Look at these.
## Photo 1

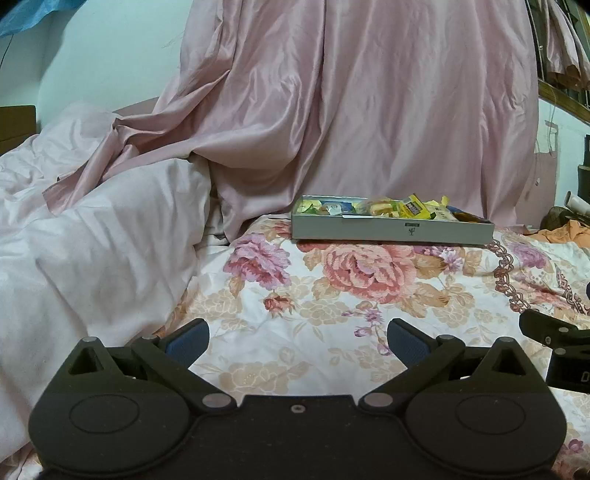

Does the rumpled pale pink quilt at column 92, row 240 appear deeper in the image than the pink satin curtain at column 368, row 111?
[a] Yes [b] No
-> b
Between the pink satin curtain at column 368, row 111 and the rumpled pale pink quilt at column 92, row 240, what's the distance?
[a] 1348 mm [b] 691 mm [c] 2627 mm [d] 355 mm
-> b
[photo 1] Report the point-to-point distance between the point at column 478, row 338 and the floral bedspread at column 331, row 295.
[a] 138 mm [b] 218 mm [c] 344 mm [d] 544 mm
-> b
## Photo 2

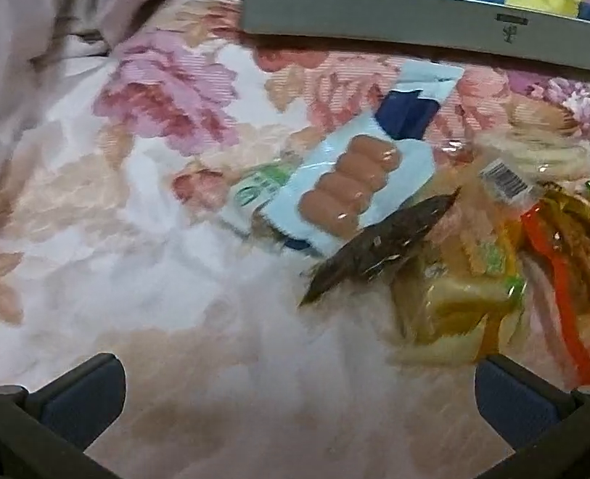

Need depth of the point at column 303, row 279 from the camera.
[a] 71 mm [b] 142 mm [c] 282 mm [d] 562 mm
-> c
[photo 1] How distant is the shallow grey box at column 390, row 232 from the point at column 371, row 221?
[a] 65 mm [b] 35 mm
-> b
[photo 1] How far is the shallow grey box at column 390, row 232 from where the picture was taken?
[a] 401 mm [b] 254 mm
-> a
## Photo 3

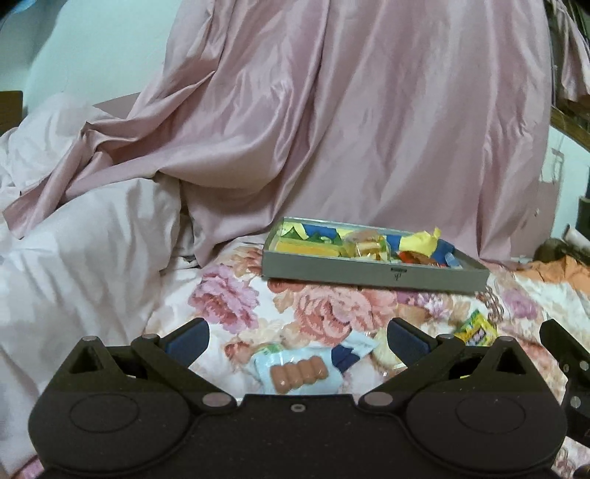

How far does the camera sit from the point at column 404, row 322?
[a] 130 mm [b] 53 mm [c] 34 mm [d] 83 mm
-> a
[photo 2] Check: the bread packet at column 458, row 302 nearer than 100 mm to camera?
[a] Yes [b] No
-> b
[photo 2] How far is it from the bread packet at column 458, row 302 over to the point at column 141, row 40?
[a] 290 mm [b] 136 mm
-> a
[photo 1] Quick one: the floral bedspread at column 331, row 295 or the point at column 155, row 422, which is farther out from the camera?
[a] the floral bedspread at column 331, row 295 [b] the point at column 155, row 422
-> a
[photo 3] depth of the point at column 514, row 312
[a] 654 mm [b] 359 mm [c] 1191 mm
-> b
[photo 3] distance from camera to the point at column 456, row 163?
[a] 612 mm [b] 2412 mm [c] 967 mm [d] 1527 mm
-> a
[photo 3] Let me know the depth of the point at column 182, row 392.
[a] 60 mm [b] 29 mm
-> a
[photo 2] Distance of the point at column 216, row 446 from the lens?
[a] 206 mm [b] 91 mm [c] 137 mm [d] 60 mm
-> a
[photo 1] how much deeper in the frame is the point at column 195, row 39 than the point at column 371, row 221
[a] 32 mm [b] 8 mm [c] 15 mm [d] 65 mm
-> d
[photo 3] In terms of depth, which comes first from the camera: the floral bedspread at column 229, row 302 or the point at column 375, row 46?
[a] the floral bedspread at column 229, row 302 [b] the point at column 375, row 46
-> a
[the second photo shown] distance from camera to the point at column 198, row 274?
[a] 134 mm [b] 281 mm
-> b
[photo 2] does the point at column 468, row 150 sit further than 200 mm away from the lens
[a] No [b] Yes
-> b
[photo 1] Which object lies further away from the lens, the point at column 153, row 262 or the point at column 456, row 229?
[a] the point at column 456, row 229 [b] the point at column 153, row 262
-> a
